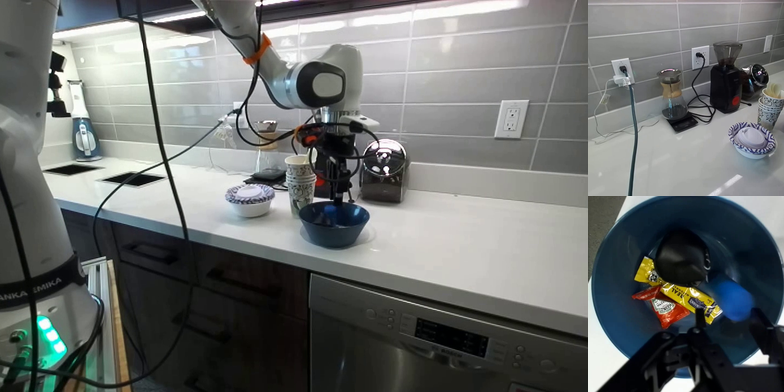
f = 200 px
What's the distance between the red packet at (670, 309) and the blue block at (735, 300), in cm?
=> 9.2 centimetres
Less than 10 centimetres between the lens and the red packet at (670, 309)?
=> no
Find the depth of the surface at (591, 366). In cm, please.
=> 29.1 centimetres
Estimate depth: the yellow packet at (688, 297). In cm, please.
=> 23.7 centimetres
Guess how far the surface at (737, 295) is from the lens. In cm, please.
=> 17.4 centimetres
What's the depth of the blue block at (735, 300) in this frame, in cm?
=> 17.2 centimetres
Not the pixel distance, the real one: how far is the yellow packet at (688, 297) from the surface at (591, 366), in cm?
=> 17.9 centimetres
How much extra distance from the camera does the surface at (594, 242) have compared with the surface at (622, 250), in cm?
=> 91.5 centimetres
